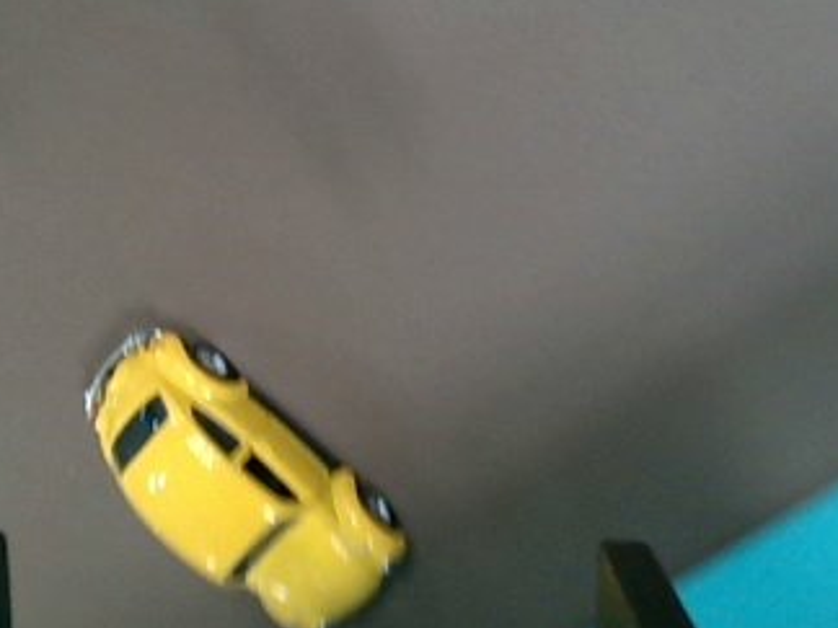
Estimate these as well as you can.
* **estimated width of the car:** 0.050 m.
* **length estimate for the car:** 0.112 m.
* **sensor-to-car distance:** 0.291 m.
